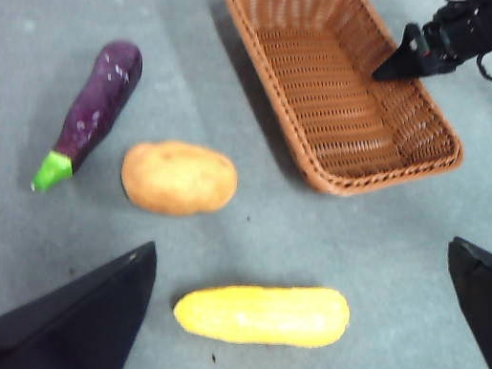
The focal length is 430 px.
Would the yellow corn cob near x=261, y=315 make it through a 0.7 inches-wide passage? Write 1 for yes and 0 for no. 0
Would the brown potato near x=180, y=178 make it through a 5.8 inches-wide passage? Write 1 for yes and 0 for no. 1
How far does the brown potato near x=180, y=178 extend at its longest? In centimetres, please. 9.2 centimetres
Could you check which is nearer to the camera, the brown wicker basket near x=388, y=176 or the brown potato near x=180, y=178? the brown potato
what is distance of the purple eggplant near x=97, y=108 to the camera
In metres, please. 0.370 metres
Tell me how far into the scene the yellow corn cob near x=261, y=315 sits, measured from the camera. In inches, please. 12.5 inches
